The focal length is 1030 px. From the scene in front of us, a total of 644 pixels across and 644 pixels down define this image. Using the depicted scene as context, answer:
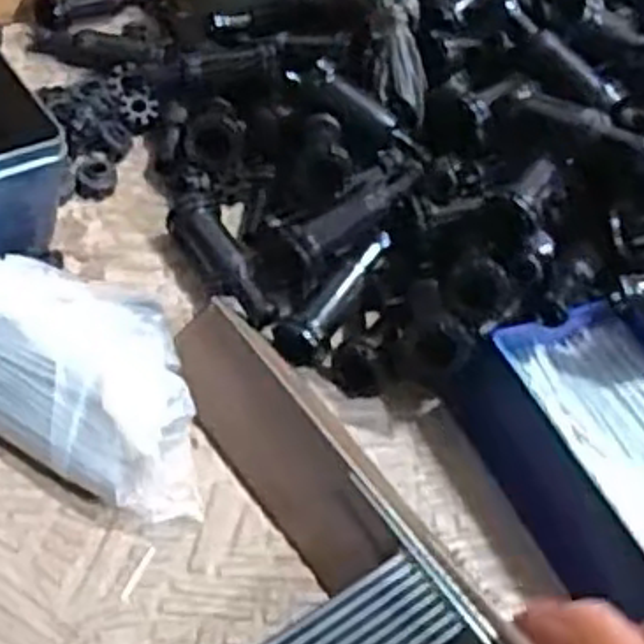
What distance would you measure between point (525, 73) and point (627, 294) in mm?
109

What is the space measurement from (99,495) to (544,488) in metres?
0.168

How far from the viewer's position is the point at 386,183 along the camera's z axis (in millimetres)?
445

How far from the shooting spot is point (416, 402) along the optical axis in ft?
1.453

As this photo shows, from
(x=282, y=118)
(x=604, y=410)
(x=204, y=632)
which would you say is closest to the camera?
(x=204, y=632)

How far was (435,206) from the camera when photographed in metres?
0.448

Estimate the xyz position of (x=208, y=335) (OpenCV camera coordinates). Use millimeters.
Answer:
(-45, 5, 406)

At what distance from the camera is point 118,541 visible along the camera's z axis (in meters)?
0.364

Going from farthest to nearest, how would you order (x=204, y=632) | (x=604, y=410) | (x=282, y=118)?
(x=282, y=118)
(x=604, y=410)
(x=204, y=632)

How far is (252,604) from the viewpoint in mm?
366

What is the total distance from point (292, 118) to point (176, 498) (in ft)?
0.624

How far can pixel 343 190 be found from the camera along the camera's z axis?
44.8cm

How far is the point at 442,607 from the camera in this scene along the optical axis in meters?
0.354

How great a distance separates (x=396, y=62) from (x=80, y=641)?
282mm

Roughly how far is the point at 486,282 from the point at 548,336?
4.1 cm

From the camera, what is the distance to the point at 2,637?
334 millimetres

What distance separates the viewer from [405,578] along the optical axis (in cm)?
35.4

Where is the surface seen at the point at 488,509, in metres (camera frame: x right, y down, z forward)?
(0.063, 0.071, 0.421)

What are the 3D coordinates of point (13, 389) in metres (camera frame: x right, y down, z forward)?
(-0.112, 0.025, 0.367)

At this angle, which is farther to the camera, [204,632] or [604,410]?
[604,410]

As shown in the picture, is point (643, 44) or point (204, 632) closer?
point (204, 632)

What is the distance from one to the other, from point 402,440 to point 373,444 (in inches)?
0.49
